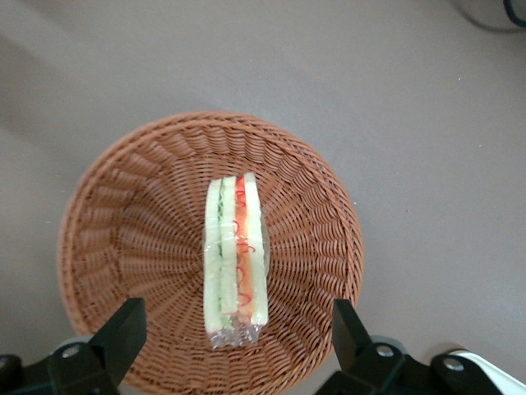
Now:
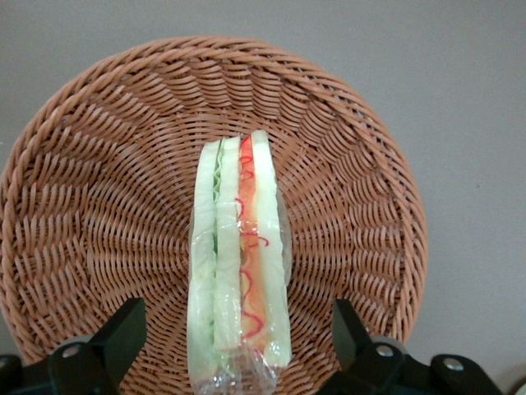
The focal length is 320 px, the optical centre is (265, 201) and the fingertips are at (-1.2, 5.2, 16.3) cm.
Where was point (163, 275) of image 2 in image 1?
[177, 274]
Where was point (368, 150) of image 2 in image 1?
[323, 188]
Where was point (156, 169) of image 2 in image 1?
[174, 197]
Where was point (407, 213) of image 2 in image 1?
[349, 231]
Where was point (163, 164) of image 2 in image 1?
[179, 194]
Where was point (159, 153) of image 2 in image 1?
[176, 186]
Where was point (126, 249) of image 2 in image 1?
[150, 255]
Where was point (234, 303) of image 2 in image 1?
[234, 286]
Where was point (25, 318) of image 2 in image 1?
[80, 304]
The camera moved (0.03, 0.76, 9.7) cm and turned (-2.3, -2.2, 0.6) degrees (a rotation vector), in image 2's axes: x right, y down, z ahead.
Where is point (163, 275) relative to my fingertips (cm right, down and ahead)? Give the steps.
In image 1: (177, 274)
Lens distortion: small
Corrected for the turn = (177, 274) rotated by (2.3, 2.2, -0.6) degrees = (191, 261)
Parallax in x = 191 − 163 = 28 px
Pixels from centre = 191 − 265 = -74 px
Depth = (focal length × move right − pixels from centre × move ahead) / parallax = (320 × 0.03 − (-74) × 9.7) / 28 = (9.6 − (-717.8)) / 28 = 727.4 / 28 = 26.0 cm
Right of the camera = (x − centre x) × depth / focal length = (163 − 265) × 26.0 / 320 = -8.3 cm
Down from the camera = (y − centre y) × depth / focal length = (275 − 201) × 26.0 / 320 = 6.0 cm
Offset = (right, down, depth) − fingertips = (-8.3, 6.0, 26.0) − (-1.2, 5.2, 16.3) = (-7.1, 0.8, 9.7) cm
Between the fingers? no
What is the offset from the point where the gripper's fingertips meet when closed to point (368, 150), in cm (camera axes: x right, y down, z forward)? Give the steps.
In image 1: (323, 188)
Lens distortion: small
Corrected for the turn = (323, 188) rotated by (2.3, 2.2, -0.6) degrees = (336, 174)
Parallax in x = 336 − 368 = -32 px
Pixels from centre = 336 − 265 = 71 px
Depth = (focal length × move right − pixels from centre × move ahead) / parallax = (320 × 0.03 − 71 × 9.7) / (-32) = (9.6 − 688.7) / (-32) = -679.1 / (-32) = 21.2 cm
Right of the camera = (x − centre x) × depth / focal length = (368 − 265) × 21.2 / 320 = 6.8 cm
Down from the camera = (y − centre y) × depth / focal length = (150 − 201) × 21.2 / 320 = -3.4 cm
Offset = (right, down, depth) − fingertips = (6.8, -3.4, 21.2) − (-1.2, 5.2, 16.3) = (8.0, -8.6, 4.9) cm
Between the fingers? no
